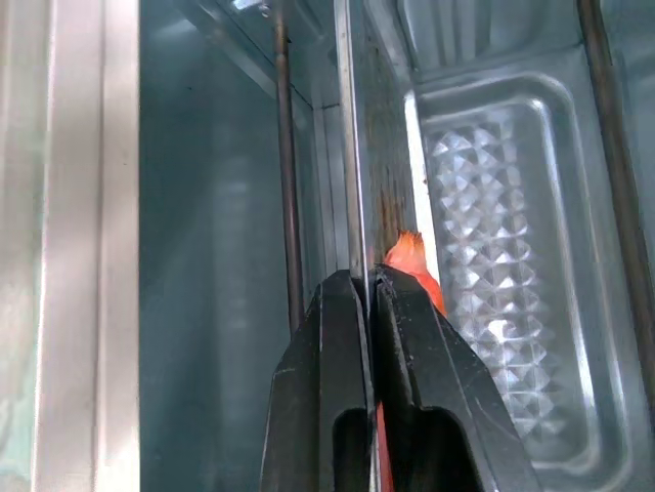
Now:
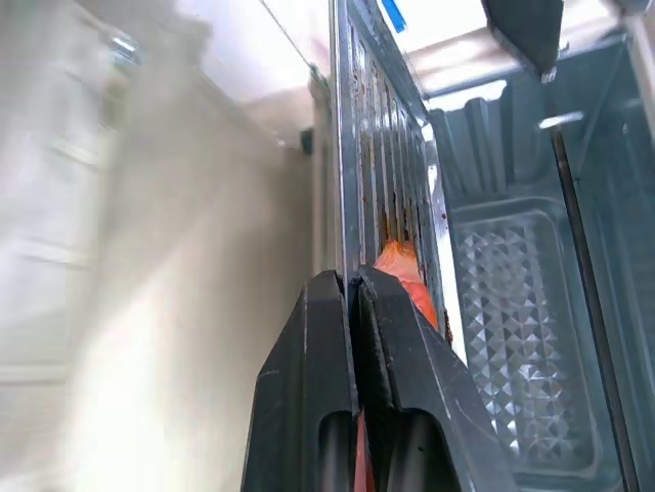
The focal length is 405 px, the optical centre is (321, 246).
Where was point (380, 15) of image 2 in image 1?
out of view
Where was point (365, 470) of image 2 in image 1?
on the gripper
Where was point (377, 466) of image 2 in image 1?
on the gripper
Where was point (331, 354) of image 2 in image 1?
on the gripper
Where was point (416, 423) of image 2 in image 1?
on the gripper
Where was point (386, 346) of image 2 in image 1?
on the gripper
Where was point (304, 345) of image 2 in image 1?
on the gripper
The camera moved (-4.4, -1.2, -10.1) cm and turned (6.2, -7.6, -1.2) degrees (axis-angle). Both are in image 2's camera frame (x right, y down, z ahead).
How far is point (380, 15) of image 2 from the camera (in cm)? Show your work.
Match in image 1: out of view, so can't triangulate
Estimated depth ≈ 15.9 cm
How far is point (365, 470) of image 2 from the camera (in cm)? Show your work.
Match in image 1: it moves with the camera, so can't triangulate
Estimated depth ≈ 6.8 cm
